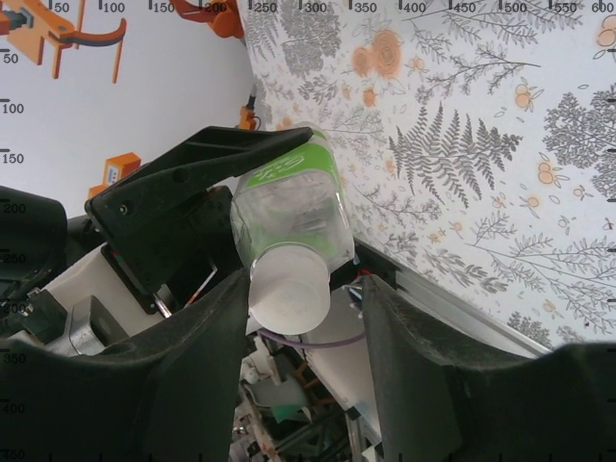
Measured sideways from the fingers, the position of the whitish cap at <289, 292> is 0.006 m left.
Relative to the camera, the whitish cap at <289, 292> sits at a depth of 0.141 m.
